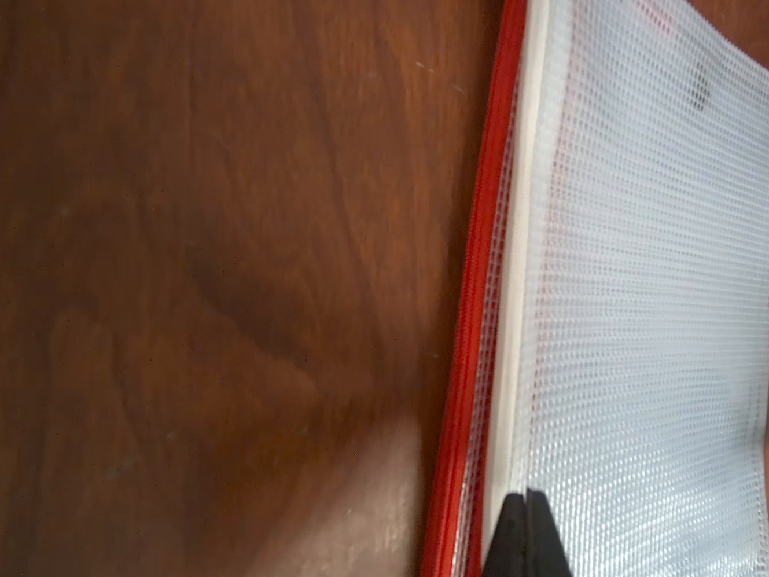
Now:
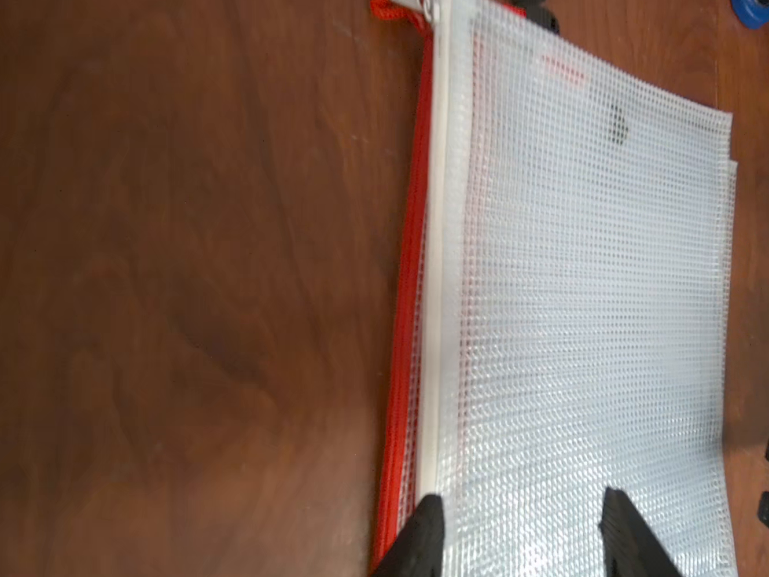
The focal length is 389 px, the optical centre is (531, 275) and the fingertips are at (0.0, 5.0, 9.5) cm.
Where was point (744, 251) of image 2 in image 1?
out of view
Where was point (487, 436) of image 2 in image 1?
[556, 433]
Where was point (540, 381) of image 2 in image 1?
[608, 372]
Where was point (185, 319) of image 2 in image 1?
[202, 273]
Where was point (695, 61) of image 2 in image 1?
[768, 27]
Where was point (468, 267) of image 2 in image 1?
[550, 235]
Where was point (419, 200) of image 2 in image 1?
[498, 149]
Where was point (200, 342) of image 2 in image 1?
[221, 304]
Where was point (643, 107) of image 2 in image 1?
[725, 71]
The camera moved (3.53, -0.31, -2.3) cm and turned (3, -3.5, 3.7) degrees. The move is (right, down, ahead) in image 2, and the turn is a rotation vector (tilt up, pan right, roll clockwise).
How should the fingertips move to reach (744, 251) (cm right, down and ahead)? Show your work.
Match in image 1: out of view, so can't triangulate
Estimated depth ≈ 23.9 cm
Right of the camera = (x - centre x) * depth / focal length = (744 - 531) * 23.9 / 389 = 13.1 cm
Down from the camera = (y - centre y) * depth / focal length = (251 - 275) * 23.9 / 389 = -1.5 cm
Offset = (right, down, depth) - fingertips = (13.1, -1.5, 23.9) - (0.0, 5.0, 9.5) = (13.1, -6.5, 14.4) cm
Would the fingertips close on that exact spot? no
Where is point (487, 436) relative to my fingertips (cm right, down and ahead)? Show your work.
Match in image 1: (556, 433)
Lens distortion: small
Corrected for the turn = (556, 433) rotated by (-3, 3.5, -3.7) degrees = (592, 456)
Shift in x = 592 - 487 = 105 px
Pixels from centre = 592 - 531 = 61 px
Depth = (focal length * move right - pixels from centre * move ahead) / shift = (389 * 3.53 - 61 * (-2.3)) / 105 = (1373.17 - (-140.3)) / 105 = 1513.47 / 105 = 14.4 cm
Right of the camera ≈ -1.6 cm
Down from the camera ≈ 5.6 cm
Offset = (right, down, depth) - fingertips = (-1.6, 5.6, 14.4) - (0.0, 5.0, 9.5) = (-1.6, 0.6, 4.9) cm
Would the fingertips close on that exact spot? no
